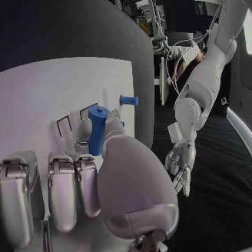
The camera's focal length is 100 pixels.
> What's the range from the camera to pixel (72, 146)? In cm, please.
14.1 centimeters
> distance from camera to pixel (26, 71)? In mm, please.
75 millimeters
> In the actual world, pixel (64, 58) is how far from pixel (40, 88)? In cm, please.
5.2 centimeters
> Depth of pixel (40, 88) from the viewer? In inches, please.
3.7 inches
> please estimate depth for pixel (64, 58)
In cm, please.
12.1 centimeters
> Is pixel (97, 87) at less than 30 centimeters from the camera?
yes
